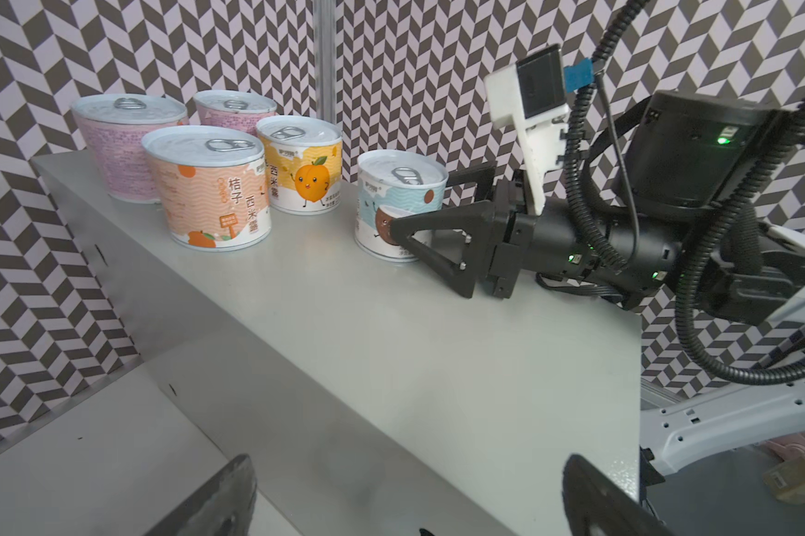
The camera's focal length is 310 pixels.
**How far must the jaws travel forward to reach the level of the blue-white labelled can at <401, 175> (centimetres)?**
19.5 centimetres

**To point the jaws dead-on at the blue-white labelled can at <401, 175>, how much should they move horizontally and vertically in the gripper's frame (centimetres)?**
0.2 centimetres to the right and 5.6 centimetres up

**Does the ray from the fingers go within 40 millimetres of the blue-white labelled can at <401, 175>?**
No

